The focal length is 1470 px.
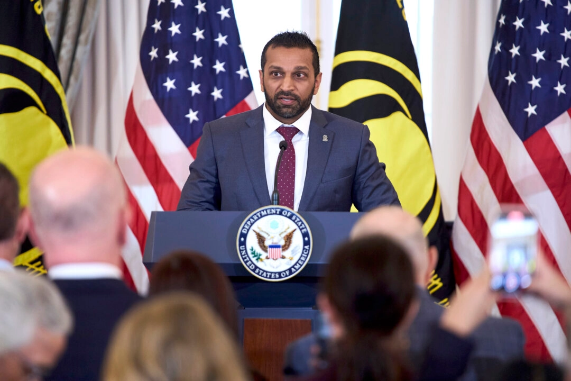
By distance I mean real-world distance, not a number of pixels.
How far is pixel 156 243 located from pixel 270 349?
0.64m

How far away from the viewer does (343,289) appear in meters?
2.79

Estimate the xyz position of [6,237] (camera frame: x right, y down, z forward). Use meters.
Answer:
(-0.75, 0.13, 3.92)

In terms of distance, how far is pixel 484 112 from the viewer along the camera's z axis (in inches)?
393

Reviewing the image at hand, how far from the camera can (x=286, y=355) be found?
3.61 metres

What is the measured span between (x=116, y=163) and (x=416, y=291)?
7160 mm

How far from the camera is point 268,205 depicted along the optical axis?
22.5ft

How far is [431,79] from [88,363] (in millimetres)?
7990

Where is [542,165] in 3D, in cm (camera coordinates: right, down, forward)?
(169, -17, 970)

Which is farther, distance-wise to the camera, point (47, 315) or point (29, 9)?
point (29, 9)

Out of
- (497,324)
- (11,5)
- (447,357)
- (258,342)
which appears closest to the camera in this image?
(447,357)

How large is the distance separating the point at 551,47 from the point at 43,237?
6.58 metres

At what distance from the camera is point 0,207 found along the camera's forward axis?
389cm

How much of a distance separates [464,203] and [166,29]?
2.36 m

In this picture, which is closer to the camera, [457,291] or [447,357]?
[447,357]

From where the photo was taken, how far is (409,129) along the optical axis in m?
9.87

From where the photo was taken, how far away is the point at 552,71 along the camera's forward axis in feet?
31.8

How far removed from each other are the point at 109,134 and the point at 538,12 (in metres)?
3.34

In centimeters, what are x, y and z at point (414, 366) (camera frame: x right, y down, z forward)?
(27, 37, 309)

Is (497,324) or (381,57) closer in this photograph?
(497,324)

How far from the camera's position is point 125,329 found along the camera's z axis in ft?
7.77

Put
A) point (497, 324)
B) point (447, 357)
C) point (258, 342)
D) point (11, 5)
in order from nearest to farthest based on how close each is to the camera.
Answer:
point (447, 357)
point (497, 324)
point (258, 342)
point (11, 5)

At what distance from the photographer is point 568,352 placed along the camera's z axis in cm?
276
